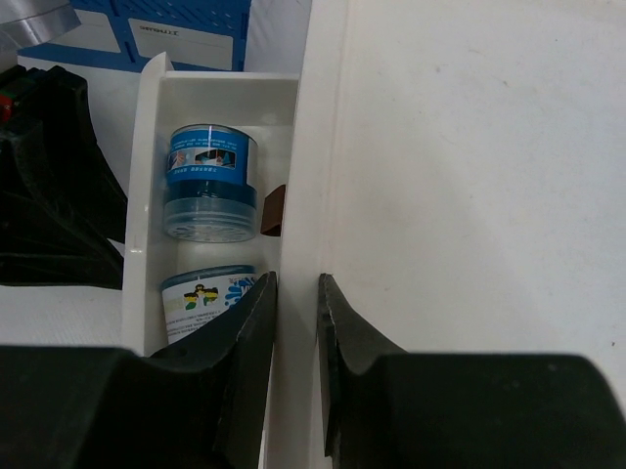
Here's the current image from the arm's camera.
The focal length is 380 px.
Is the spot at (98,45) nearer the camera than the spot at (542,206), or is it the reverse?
The spot at (542,206).
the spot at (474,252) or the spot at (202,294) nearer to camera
The spot at (474,252).
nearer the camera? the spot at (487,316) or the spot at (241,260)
The spot at (487,316).
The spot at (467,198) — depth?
17.0 centimeters.
